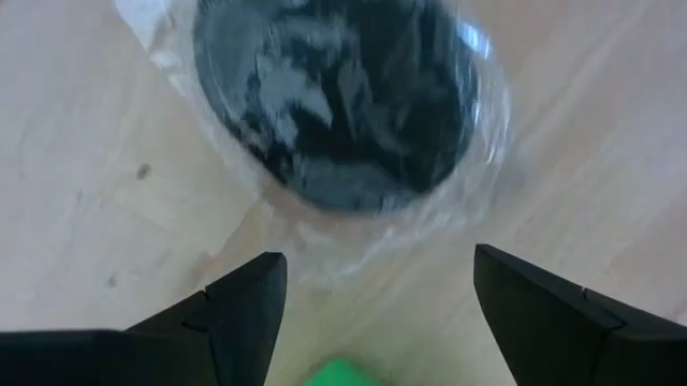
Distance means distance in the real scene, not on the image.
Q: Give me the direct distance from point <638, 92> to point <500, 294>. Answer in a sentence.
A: A string stretched from point <638, 92> to point <500, 294> would measure 0.102 metres.
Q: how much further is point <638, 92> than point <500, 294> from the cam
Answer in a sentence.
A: The extra depth of point <638, 92> over point <500, 294> is 0.039 metres.
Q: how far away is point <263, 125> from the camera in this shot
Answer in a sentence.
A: From where the picture was taken, point <263, 125> is about 0.115 metres away.
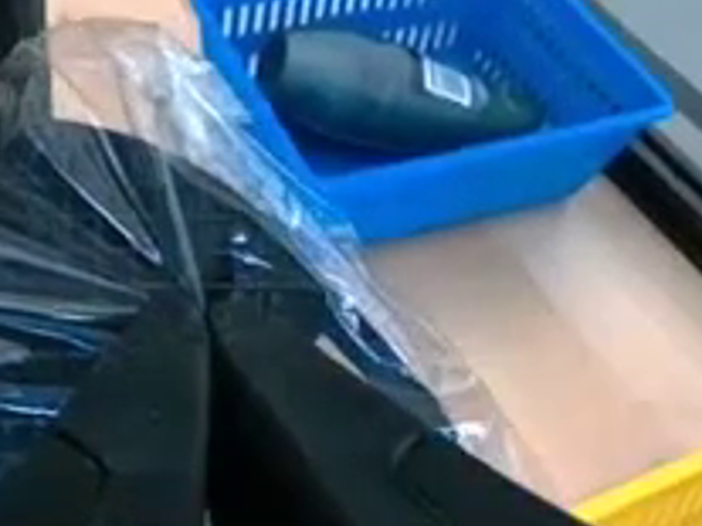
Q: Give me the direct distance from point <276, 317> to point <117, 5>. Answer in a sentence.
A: A string stretched from point <276, 317> to point <117, 5> would measure 0.410 metres.
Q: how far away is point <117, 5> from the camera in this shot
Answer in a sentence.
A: From where the picture was taken, point <117, 5> is about 0.487 metres away.
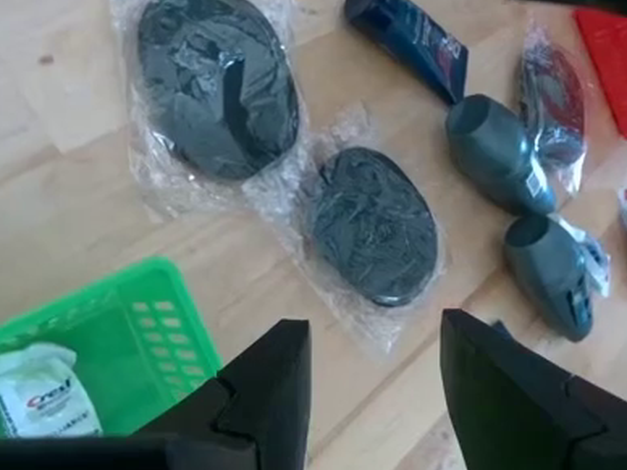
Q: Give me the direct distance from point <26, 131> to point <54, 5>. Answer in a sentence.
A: A string stretched from point <26, 131> to point <54, 5> would measure 0.058 metres.
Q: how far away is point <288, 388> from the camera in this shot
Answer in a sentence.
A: From where the picture was taken, point <288, 388> is about 0.076 metres away.
